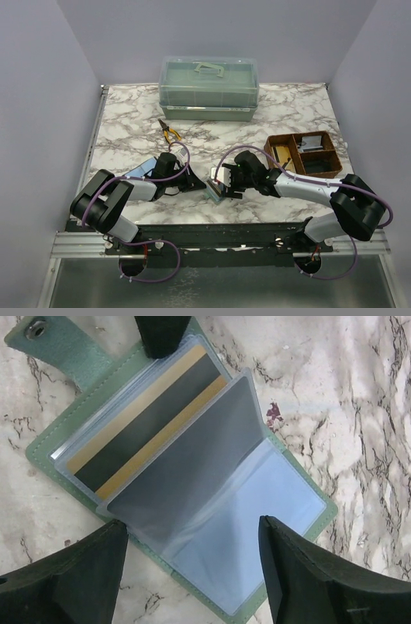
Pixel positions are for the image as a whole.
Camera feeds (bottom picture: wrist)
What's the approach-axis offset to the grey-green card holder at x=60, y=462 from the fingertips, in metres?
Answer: approx. 0.016 metres
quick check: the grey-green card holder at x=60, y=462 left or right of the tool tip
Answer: left
